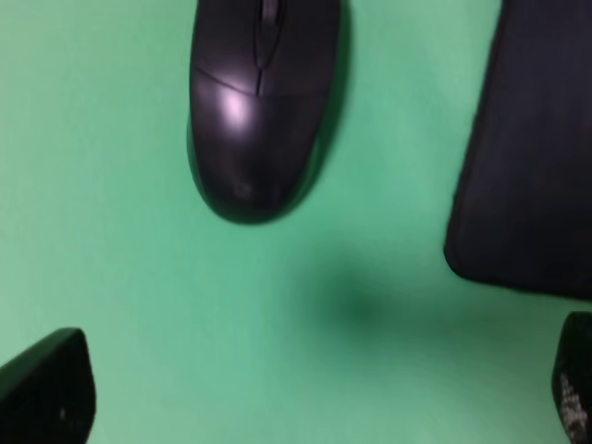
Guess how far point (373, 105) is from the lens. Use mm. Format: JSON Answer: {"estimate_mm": 253}
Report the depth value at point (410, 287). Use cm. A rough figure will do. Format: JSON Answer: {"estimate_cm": 27}
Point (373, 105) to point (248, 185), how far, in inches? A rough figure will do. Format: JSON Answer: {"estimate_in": 3}
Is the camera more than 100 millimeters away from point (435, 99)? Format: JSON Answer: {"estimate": true}
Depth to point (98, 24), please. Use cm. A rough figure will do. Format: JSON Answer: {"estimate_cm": 24}
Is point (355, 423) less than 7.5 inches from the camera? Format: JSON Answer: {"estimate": false}
